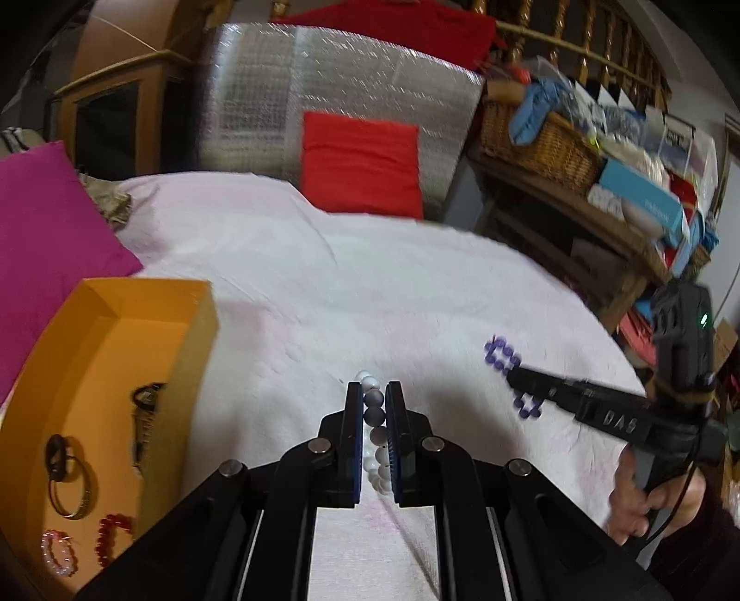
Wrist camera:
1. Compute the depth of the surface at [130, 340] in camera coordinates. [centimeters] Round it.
24
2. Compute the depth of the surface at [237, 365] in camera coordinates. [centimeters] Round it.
26
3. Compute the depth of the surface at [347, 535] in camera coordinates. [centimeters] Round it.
16
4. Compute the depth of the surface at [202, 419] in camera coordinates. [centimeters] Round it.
21
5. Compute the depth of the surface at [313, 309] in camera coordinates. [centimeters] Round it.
35
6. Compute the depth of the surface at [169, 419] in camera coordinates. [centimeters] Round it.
16
